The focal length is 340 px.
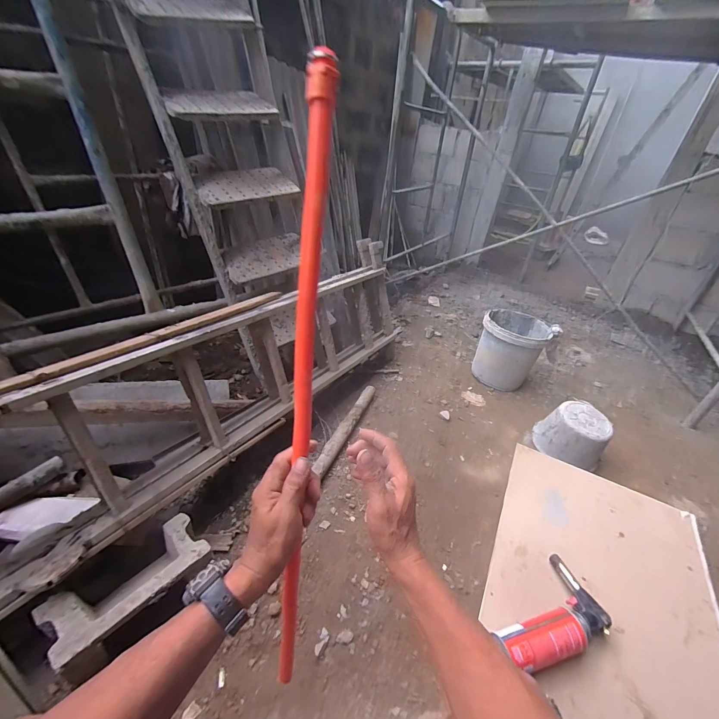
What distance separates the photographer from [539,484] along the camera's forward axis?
0.898 metres

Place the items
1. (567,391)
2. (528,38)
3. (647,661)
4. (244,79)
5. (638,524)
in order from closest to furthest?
1. (647,661)
2. (638,524)
3. (244,79)
4. (567,391)
5. (528,38)

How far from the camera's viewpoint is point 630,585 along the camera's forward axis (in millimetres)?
734

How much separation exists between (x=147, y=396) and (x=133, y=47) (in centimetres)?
106.2

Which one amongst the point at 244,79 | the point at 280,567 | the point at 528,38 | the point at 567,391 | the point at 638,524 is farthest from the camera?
the point at 528,38

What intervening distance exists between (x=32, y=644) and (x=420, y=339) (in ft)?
5.991

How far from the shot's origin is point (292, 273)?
158.9 centimetres

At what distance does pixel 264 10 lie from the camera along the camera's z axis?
1645mm

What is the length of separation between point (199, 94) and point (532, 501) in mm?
1662

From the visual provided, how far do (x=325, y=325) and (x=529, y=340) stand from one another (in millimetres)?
900

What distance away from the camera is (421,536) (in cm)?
100.8

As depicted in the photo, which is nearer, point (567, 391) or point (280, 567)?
point (280, 567)

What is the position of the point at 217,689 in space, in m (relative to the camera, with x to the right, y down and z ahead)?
(-0.297, 0.689, 0.705)

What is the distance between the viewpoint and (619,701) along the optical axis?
581 mm

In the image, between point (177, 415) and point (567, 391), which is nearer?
point (177, 415)

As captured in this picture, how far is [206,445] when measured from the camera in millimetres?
1004

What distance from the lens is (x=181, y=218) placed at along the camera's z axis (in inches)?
51.01

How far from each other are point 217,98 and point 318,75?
1217mm

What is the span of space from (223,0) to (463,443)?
1.809 meters

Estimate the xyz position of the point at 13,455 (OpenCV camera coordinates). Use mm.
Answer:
(-892, 248, 868)

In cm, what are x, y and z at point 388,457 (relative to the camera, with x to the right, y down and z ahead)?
(3.6, 12.1, 41.8)

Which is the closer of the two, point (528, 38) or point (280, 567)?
point (280, 567)

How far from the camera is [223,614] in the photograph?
336mm
